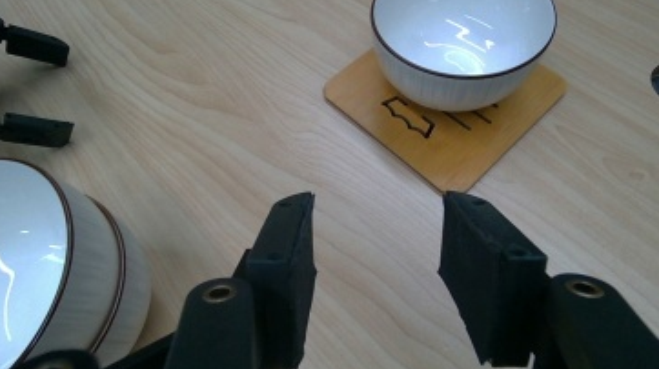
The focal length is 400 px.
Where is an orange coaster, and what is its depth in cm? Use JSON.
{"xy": [450, 146], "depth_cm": 28.5}
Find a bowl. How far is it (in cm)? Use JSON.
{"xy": [465, 28], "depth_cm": 26.6}
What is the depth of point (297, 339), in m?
0.08
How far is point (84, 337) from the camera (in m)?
0.17
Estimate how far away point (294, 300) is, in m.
0.07
